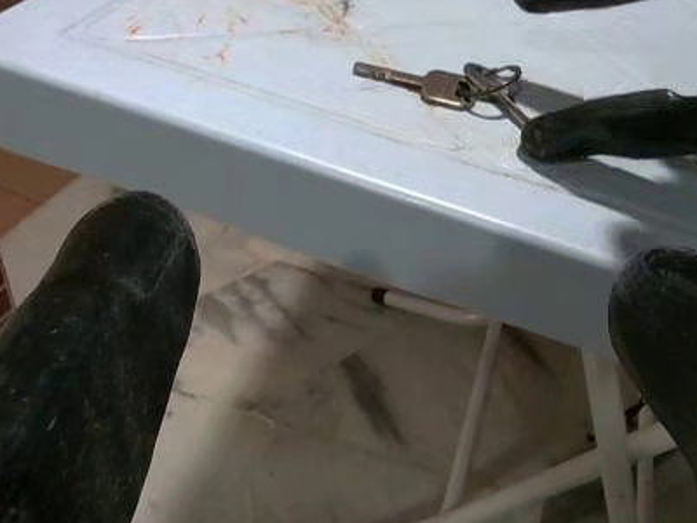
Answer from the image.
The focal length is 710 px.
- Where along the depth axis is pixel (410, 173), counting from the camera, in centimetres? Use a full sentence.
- The depth of pixel (410, 173) is 23.7 centimetres.
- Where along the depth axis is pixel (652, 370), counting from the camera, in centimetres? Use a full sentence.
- The depth of pixel (652, 370) is 9.3 centimetres.
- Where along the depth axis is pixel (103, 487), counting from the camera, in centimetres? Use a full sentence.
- The depth of pixel (103, 487) is 7.0 centimetres.
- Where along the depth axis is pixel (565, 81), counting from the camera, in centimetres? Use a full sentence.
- The depth of pixel (565, 81) is 29.5 centimetres.
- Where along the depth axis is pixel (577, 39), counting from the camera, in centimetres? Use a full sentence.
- The depth of pixel (577, 39) is 32.8 centimetres.
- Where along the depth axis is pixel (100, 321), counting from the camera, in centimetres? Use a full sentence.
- The depth of pixel (100, 321) is 7.1 centimetres.
